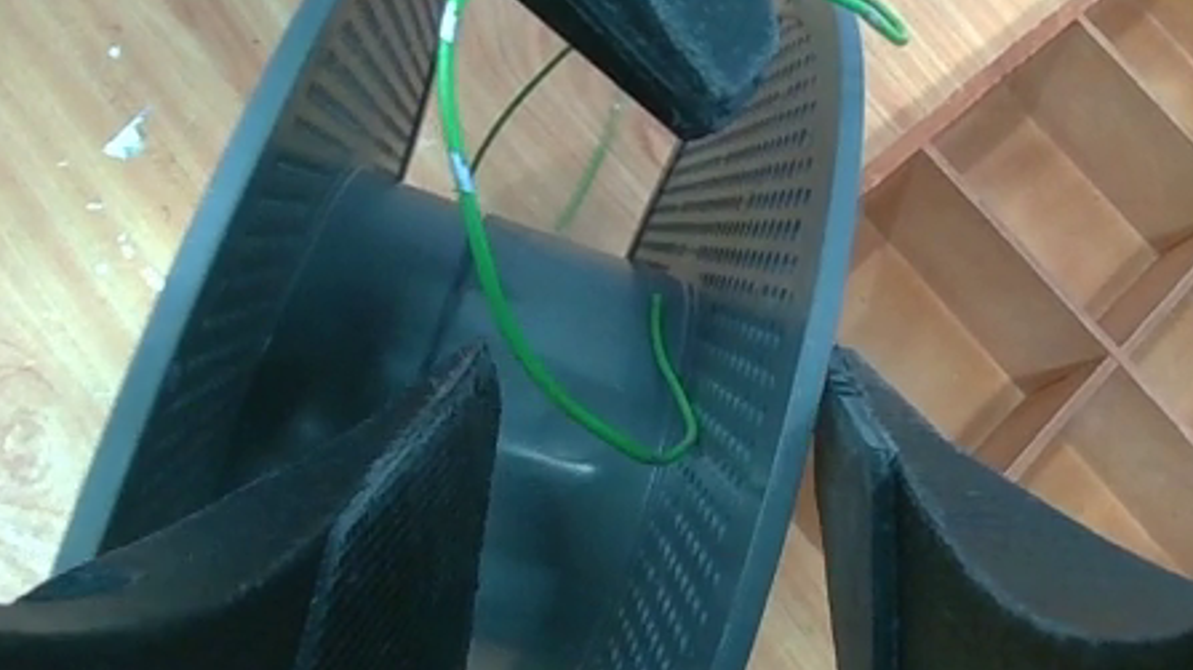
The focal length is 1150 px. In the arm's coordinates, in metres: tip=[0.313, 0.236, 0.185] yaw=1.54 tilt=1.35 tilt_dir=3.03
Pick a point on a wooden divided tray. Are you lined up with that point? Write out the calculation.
Wooden divided tray: at (1183, 273)
Spot straight below the gripper: (613, 425)
Gap right in the picture ~ 0.204 m
Gap up in the picture ~ 0.096 m
Picture right, in the arm's axes = (cos(yaw), sin(yaw)) = (cos(1.54), sin(1.54)) = (0.031, 1.000)
Picture up, in the arm's axes = (-sin(yaw), cos(yaw)) = (-1.000, 0.031)
Move = gap right * picture right + gap up * picture up = 0.204 * (0.031, 1.000) + 0.096 * (-1.000, 0.031) = (-0.090, 0.207) m
Target = tip + move = (0.313, 0.236) + (-0.090, 0.207) = (0.223, 0.443) m
Distance to move = sqrt((-0.090)**2 + 0.207**2) = 0.226 m
Lined up (within 0.02 m)? 0.226 >= 0.02, so no
